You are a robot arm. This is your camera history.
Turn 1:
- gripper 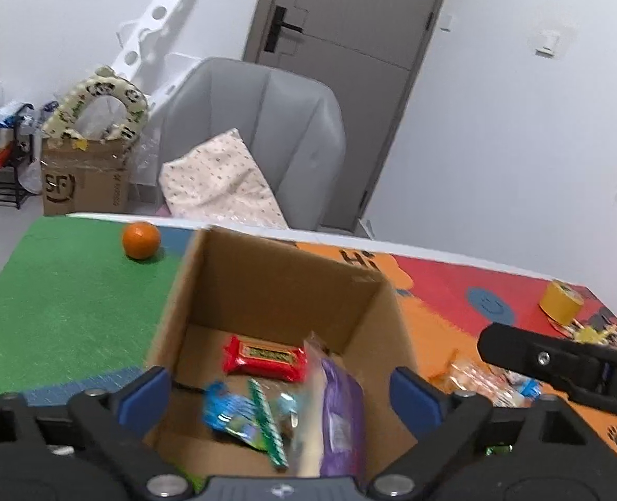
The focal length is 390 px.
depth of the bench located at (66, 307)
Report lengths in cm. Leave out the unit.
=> 30
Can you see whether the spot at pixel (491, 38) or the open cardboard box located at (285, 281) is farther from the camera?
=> spot at pixel (491, 38)
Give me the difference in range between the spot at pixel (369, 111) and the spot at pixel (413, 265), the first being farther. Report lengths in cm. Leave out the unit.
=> 137
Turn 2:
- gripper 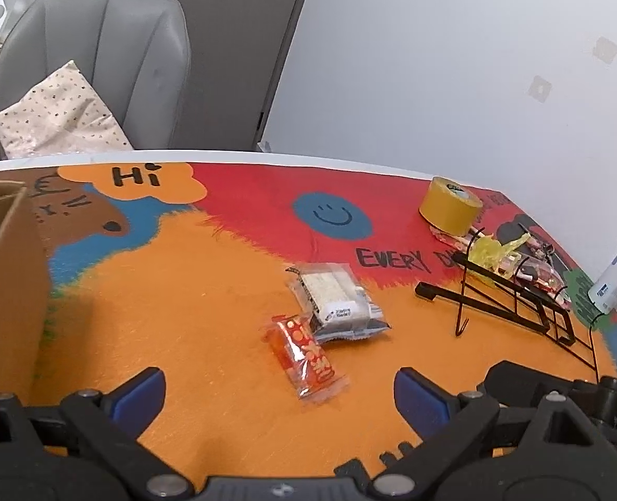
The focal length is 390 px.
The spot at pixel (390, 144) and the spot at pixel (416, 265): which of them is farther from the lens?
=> spot at pixel (390, 144)
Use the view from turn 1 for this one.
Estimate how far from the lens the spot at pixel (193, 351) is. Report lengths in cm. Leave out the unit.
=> 30
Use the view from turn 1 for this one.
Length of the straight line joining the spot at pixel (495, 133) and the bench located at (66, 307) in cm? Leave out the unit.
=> 147
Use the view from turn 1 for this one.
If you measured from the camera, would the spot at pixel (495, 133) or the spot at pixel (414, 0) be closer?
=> spot at pixel (495, 133)
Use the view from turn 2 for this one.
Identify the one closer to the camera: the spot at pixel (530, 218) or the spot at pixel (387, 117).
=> spot at pixel (530, 218)
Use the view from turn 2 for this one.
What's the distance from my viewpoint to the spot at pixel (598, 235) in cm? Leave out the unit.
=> 63
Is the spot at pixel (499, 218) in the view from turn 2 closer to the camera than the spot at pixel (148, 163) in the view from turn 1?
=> Yes
